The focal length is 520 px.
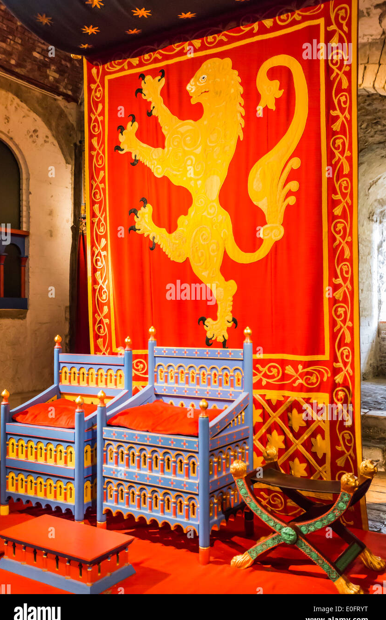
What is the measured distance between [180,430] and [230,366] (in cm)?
59

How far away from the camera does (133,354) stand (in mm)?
4160

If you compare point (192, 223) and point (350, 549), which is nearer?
point (350, 549)

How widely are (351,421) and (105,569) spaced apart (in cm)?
170

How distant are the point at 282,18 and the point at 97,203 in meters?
1.96

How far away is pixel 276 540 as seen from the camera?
2.55m

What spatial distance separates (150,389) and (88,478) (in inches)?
26.8

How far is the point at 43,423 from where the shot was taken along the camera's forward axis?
3362 mm

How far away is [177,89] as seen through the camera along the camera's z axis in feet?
13.0

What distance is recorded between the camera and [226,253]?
3.74 meters

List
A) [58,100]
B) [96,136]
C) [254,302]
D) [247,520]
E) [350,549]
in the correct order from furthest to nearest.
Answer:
1. [58,100]
2. [96,136]
3. [254,302]
4. [247,520]
5. [350,549]

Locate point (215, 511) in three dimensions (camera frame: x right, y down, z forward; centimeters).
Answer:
(12, 107, 278)

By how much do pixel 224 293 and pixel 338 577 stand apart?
1983 mm

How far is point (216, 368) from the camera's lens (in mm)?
3293

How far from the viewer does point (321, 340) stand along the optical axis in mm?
3375

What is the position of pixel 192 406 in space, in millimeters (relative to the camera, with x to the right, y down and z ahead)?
(-3, 616, 3333)

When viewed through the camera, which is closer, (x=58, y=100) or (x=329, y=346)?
(x=329, y=346)

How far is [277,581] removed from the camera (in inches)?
95.7

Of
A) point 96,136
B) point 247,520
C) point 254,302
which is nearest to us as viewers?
point 247,520

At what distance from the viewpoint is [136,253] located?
13.7 feet

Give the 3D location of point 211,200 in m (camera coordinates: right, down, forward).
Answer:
(0.13, -0.80, 3.82)

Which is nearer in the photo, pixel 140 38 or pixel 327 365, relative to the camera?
pixel 327 365

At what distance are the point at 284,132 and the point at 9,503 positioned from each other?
3150mm
